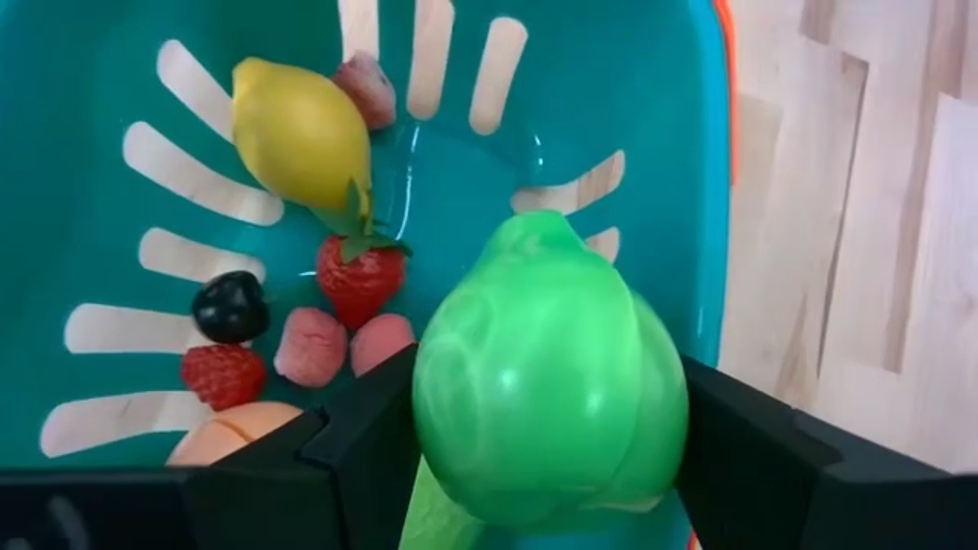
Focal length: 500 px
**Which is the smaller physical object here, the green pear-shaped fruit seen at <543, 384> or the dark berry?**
The dark berry

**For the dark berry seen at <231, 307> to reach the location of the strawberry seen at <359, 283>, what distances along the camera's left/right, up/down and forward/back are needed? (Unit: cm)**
Right by 4.4 centimeters, up by 0.8 centimeters, forward by 0.1 centimeters

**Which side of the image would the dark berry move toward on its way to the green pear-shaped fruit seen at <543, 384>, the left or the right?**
Right

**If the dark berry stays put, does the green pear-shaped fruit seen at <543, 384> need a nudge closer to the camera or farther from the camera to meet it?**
Farther

